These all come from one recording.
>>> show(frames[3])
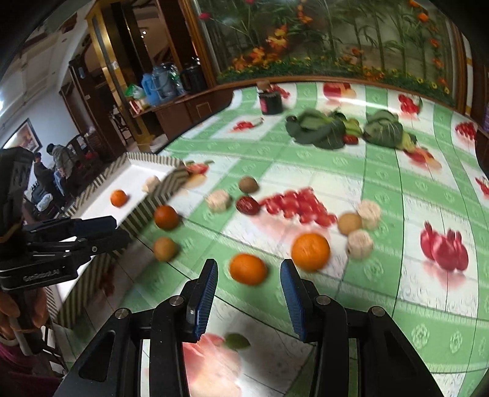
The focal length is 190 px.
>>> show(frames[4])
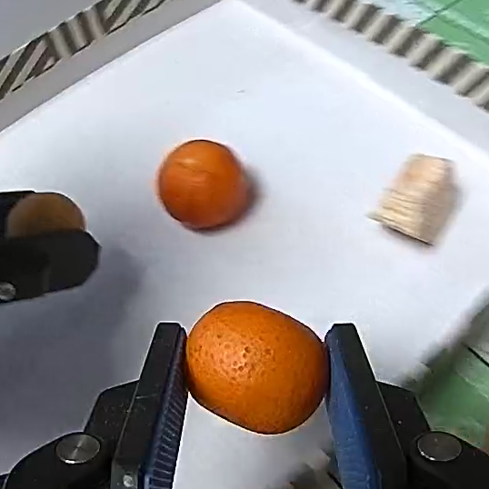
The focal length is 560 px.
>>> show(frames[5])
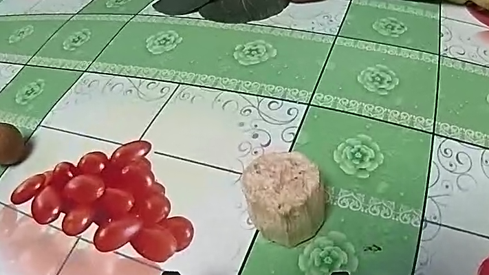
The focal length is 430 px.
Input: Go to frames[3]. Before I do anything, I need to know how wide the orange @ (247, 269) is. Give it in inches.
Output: It measures about 1.3in.
